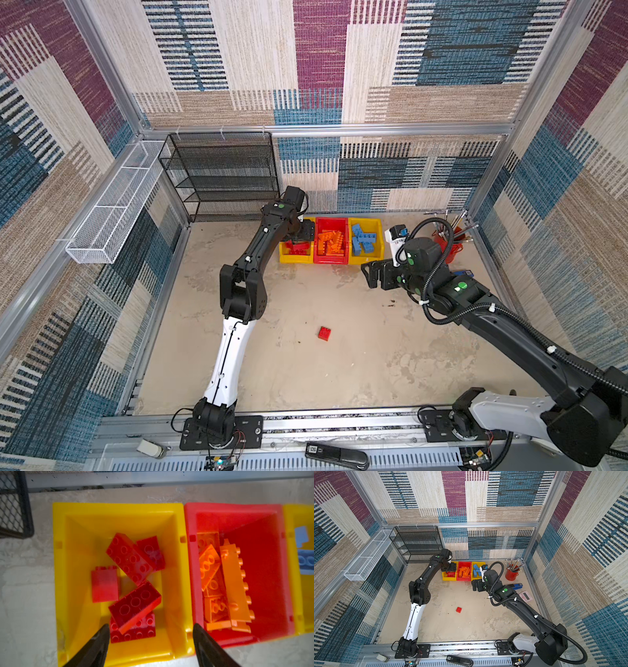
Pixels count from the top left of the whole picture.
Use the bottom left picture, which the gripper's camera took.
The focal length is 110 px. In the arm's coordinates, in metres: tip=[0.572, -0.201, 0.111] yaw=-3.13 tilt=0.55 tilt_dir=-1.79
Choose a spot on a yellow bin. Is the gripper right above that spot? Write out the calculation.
Yellow bin: at (119, 510)
Spot straight below the gripper: (145, 611)
Error right in the picture: about -0.028 m
Error up in the picture: about 0.099 m
Picture right, in the arm's axes = (cos(yaw), sin(yaw)) = (cos(-3.13), sin(-3.13)) = (-1.000, -0.012)
Picture up, in the arm's axes = (-sin(yaw), cos(yaw)) = (0.012, -1.000)
Move = error right * picture right + error up * picture up = -0.028 * (-1.000, -0.012) + 0.099 * (0.012, -1.000) = (0.029, -0.099) m
Goal = tip + move = (0.572, -0.201) + (0.029, -0.099) = (0.601, -0.300) m
Length of the move = sqrt(0.029^2 + (-0.099)^2) = 0.103 m
Lined up (within 0.02 m)? 0.103 >= 0.02, so no
